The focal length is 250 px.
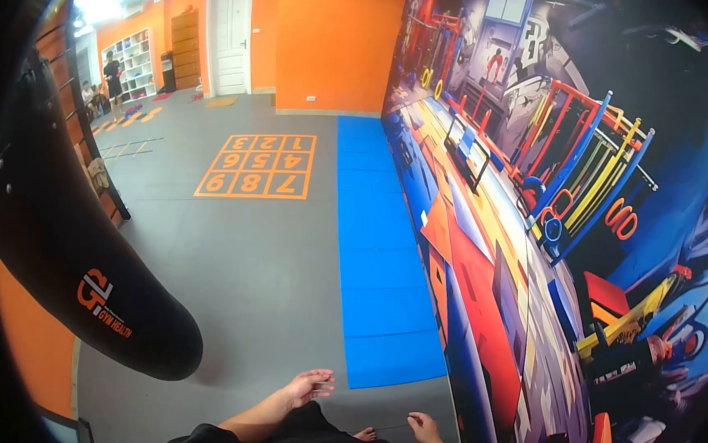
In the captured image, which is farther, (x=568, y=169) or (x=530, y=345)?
(x=530, y=345)

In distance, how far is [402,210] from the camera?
2.169 m

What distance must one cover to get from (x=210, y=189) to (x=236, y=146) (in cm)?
77.7

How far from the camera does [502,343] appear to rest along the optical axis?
85.5 centimetres

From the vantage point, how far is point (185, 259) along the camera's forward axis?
156.4 centimetres

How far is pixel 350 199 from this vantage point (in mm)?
2228

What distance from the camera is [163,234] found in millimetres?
1607

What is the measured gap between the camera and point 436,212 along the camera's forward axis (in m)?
1.630

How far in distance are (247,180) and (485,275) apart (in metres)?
2.155

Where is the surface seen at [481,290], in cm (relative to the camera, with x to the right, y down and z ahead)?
(61.0, 33.2, 106.3)

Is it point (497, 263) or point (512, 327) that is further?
point (497, 263)

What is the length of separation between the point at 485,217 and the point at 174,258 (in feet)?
6.836

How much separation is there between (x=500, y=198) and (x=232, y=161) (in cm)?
257.7

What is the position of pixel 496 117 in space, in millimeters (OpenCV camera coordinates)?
(645, -480, 943)

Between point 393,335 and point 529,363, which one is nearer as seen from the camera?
point 529,363

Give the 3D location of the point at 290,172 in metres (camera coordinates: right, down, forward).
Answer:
(-0.650, -0.500, 2.475)

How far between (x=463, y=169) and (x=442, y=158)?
280 millimetres

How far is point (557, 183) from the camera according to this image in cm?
62.8

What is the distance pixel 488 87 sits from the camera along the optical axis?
3.191ft

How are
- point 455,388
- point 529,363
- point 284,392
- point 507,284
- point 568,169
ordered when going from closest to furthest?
1. point 284,392
2. point 568,169
3. point 529,363
4. point 507,284
5. point 455,388

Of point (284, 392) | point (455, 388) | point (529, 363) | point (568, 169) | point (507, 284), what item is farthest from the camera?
point (455, 388)

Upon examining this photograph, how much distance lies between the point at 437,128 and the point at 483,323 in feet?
4.199

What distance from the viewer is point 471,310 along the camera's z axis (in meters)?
1.139
